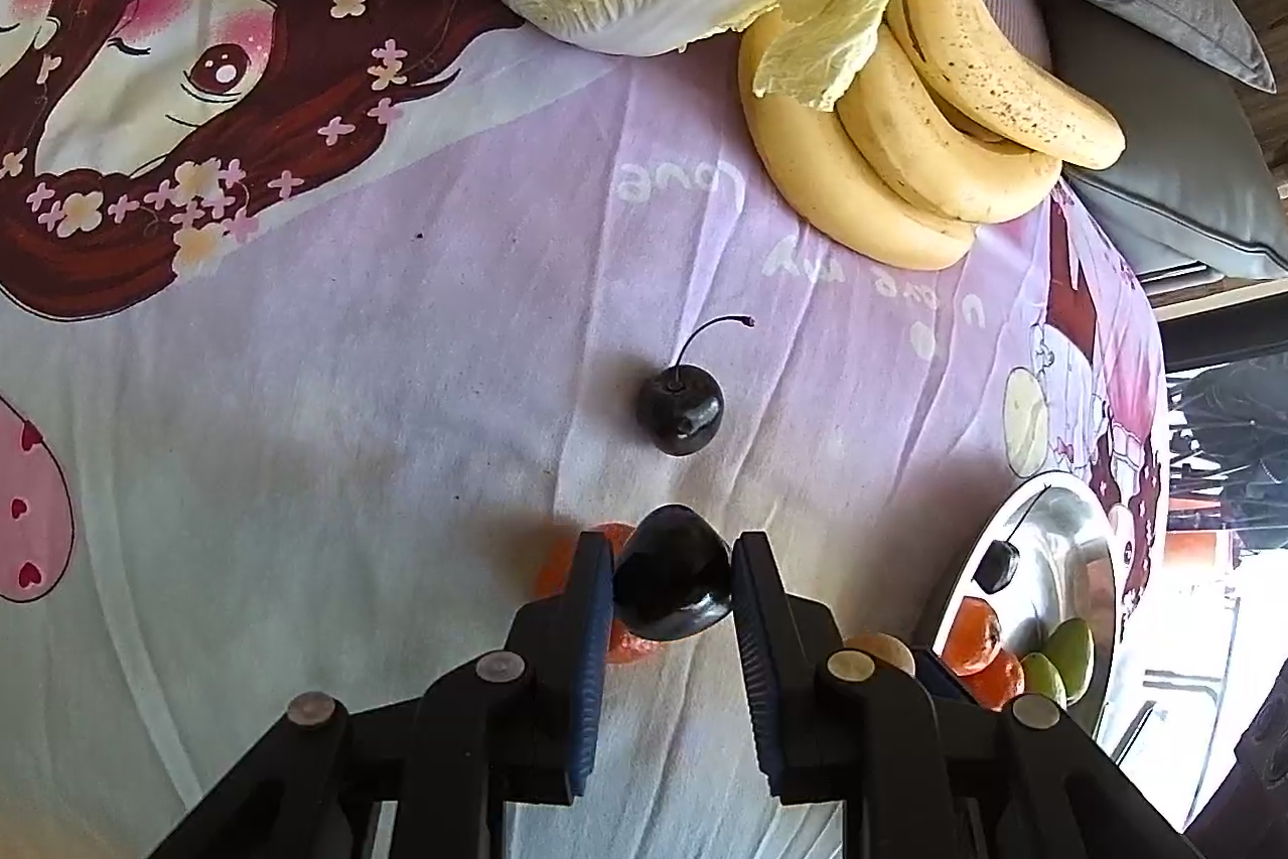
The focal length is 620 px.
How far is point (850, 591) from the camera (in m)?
0.233
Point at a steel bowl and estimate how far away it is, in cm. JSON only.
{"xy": [1051, 517], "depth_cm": 29.8}
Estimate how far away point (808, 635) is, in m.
0.089
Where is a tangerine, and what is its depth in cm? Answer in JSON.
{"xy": [973, 639], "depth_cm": 23.3}
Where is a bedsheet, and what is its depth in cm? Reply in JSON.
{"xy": [279, 280], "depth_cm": 14.8}
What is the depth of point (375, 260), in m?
0.163
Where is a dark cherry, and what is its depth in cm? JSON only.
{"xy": [671, 580], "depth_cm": 11.6}
